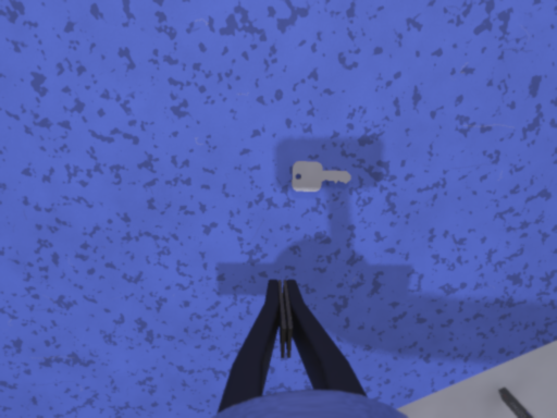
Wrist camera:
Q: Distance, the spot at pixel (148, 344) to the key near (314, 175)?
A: They're about 7.2 inches apart.
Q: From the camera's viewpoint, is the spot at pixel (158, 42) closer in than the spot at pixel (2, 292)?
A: yes
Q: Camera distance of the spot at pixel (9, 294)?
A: It's 7.4 inches away.
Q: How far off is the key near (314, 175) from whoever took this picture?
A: 6.6 inches or so.
